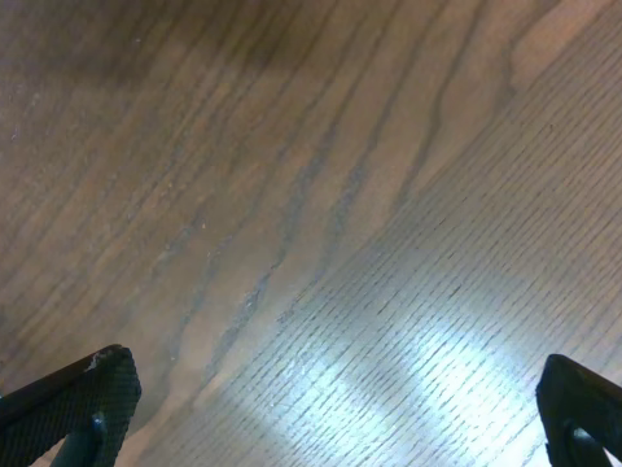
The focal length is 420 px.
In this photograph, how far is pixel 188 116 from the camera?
0.189 m

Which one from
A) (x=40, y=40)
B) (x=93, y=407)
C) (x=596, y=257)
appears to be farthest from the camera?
(x=596, y=257)

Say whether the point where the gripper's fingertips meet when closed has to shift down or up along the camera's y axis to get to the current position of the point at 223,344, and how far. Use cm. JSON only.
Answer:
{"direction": "down", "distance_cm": 2.1}

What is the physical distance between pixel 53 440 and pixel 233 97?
5.87 inches

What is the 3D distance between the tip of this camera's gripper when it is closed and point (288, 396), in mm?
137

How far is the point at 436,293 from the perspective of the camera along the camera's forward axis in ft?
0.694

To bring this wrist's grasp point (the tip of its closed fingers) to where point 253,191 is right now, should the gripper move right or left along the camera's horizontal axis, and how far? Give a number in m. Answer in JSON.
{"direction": "left", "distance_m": 0.031}

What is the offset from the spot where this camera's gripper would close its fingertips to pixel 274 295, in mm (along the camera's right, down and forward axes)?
(-22, -4, 114)

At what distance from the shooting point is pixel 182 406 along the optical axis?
22.0 cm

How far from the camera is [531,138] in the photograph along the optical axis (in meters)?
0.196

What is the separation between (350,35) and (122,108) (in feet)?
0.345

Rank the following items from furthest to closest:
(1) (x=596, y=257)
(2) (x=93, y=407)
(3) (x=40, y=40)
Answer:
1. (1) (x=596, y=257)
2. (3) (x=40, y=40)
3. (2) (x=93, y=407)

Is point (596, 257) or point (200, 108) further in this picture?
point (596, 257)

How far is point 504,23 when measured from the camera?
18.4 cm

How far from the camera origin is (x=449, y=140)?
195 millimetres

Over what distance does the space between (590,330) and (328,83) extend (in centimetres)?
18.9

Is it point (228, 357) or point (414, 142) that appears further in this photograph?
point (228, 357)

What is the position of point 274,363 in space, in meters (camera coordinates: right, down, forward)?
(-0.019, 0.067, 0.217)

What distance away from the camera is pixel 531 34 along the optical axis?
0.185m

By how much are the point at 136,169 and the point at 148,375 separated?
0.103m

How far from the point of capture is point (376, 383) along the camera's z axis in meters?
0.221

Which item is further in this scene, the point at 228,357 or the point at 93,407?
the point at 228,357

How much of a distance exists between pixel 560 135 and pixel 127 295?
0.729 ft

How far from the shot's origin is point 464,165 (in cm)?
19.7

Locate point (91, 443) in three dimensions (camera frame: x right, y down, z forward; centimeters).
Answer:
(-4.5, 4.3, 8.7)

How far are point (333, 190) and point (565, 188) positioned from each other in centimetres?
11.6

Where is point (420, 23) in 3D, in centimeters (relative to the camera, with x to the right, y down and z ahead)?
(4.9, -9.3, 18.3)
